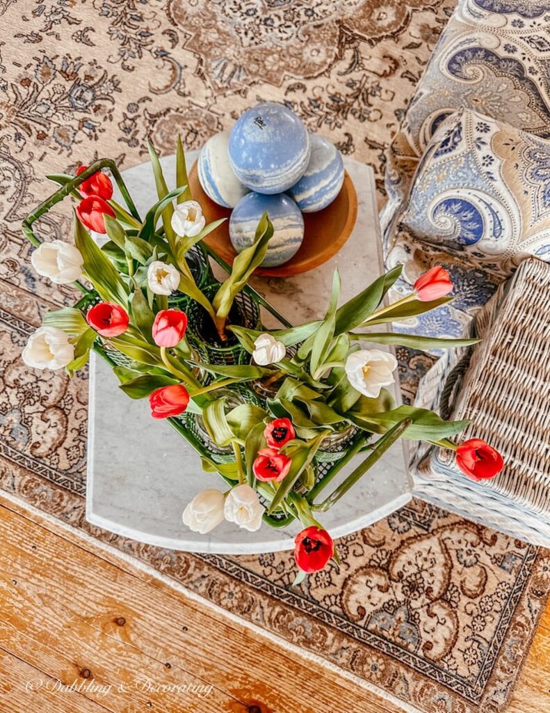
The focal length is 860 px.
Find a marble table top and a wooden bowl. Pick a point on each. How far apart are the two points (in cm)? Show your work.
Marble table top: at (174, 470), depth: about 133.1 cm
Wooden bowl: at (314, 234), depth: about 133.9 cm
Offset across the image: about 42.4 cm
Depth offset = 133.9 - 133.1 = 0.8 cm
Distance = sqrt(offset across the image^2 + depth offset^2) = sqrt(42.4^2 + 0.8^2) = 42.4 cm
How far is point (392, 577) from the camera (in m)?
1.70
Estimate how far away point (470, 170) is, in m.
1.30
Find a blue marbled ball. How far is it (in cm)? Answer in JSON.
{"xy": [268, 148], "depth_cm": 122.2}
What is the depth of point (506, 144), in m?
1.30
